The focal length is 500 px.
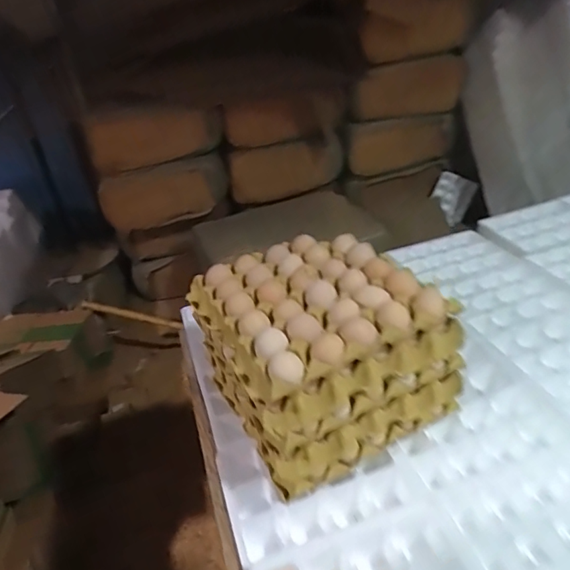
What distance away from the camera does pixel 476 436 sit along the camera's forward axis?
0.722 metres

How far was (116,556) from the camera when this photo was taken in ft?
5.522

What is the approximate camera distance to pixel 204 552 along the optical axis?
1457 mm

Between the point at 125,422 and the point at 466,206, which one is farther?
the point at 466,206

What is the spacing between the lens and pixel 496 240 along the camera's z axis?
1.204 meters

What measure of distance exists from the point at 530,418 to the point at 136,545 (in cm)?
146.6

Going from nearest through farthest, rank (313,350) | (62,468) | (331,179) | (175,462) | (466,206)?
(313,350) → (62,468) → (175,462) → (331,179) → (466,206)

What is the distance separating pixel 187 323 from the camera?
3.285 ft

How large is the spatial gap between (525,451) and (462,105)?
2191 millimetres

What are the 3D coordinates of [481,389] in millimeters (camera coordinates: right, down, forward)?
(310, 165, 789)

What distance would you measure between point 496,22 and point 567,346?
6.884 ft

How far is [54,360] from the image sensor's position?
141.5 centimetres

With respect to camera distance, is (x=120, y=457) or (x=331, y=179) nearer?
(x=120, y=457)

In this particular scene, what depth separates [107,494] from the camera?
1.677 meters

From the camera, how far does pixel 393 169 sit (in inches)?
98.26

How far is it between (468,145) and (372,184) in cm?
51.7

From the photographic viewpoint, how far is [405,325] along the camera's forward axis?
589 millimetres

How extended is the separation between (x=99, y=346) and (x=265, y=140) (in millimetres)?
1057

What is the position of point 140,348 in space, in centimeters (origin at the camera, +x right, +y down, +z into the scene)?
(-61.9, 27.2, 214.5)

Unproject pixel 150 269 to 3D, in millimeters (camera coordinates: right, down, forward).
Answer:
(-612, -71, 2277)

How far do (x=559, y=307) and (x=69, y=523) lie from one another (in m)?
1.612

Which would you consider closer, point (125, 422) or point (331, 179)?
point (125, 422)

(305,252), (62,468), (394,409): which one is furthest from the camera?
(62,468)
